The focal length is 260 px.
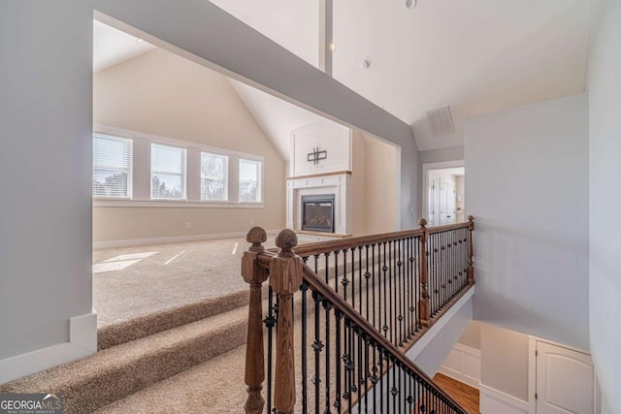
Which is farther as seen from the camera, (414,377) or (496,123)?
(496,123)

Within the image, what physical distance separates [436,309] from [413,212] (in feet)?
10.0

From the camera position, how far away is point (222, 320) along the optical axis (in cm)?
203

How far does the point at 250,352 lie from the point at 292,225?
607 cm

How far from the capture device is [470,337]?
18.9ft

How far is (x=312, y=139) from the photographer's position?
648 cm

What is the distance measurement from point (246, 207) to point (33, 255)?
549 centimetres

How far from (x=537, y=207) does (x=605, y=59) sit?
1867mm

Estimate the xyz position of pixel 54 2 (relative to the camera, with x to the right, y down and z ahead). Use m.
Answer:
(-1.34, -1.07, 1.36)

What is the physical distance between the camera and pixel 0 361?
3.99ft

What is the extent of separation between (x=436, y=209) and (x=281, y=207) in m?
4.11

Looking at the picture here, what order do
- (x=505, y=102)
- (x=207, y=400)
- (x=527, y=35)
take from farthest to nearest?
(x=505, y=102) > (x=527, y=35) > (x=207, y=400)

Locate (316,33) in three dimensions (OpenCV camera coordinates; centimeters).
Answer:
(11, -298, 445)

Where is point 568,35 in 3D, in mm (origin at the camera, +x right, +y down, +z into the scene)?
(3322, -2214, 3342)

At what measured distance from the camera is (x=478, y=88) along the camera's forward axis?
4.30m

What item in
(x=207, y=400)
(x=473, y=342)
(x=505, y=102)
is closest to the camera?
(x=207, y=400)

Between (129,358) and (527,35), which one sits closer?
(129,358)

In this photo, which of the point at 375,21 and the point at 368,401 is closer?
the point at 368,401

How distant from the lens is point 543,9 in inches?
127

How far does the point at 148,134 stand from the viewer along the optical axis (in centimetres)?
500

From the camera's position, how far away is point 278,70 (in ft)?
8.65

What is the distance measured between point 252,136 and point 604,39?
20.2 ft

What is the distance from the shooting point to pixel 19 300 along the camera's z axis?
1.27 meters
